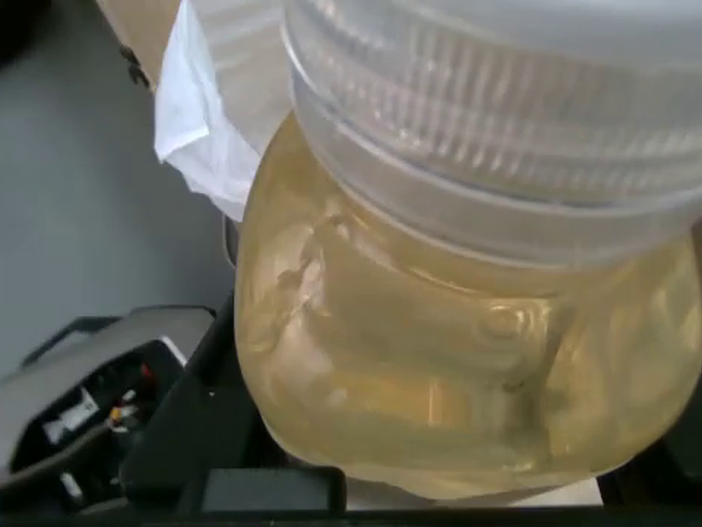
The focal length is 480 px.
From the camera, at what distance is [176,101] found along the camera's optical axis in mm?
377

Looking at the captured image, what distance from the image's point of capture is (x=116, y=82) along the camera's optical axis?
4.468 feet

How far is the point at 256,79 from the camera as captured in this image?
47.0cm

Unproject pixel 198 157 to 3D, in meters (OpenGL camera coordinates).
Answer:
(-0.117, 0.081, -0.373)

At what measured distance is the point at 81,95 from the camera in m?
1.354

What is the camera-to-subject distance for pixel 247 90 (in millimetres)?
477

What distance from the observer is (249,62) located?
0.460 metres

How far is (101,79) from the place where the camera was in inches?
54.01

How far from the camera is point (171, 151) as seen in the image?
367mm

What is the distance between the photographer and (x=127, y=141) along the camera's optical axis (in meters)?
1.275

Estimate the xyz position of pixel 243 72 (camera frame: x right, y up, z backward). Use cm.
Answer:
(-10.3, 18.3, -46.3)
